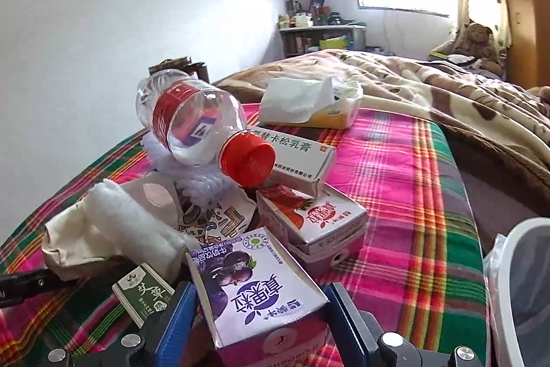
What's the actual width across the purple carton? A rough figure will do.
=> 5 cm
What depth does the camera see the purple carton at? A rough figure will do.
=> 11 cm
